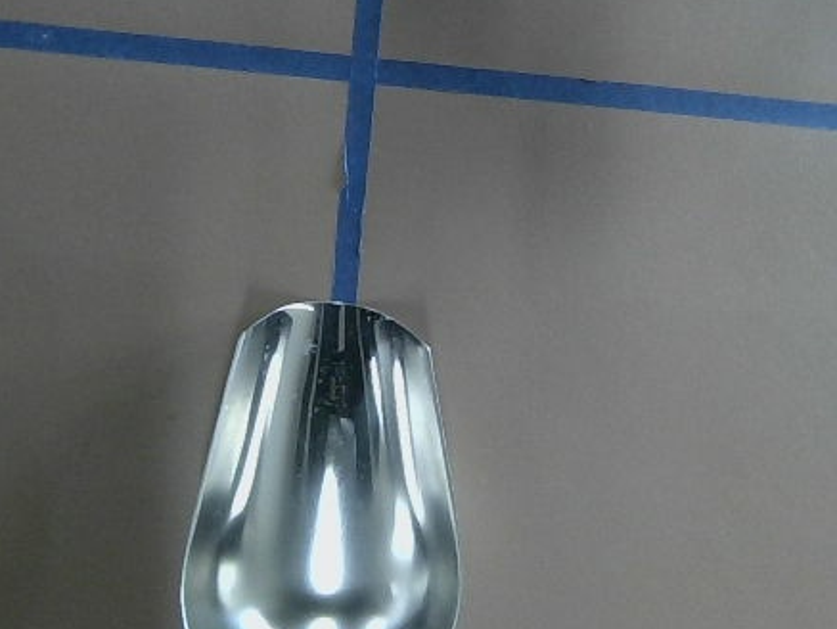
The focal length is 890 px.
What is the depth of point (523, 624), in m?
0.355
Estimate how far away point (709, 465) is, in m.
0.359
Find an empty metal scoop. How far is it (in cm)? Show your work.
Location: (320, 524)
Endpoints: (194, 518), (454, 518)
Size in pixels = 454 - 194 = 260 px
Actual size ≈ 9.5 cm
Distance from the camera = focal length * actual size / size in pixels = 890 * 9.5 / 260 = 32.5 cm
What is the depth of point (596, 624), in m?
0.357
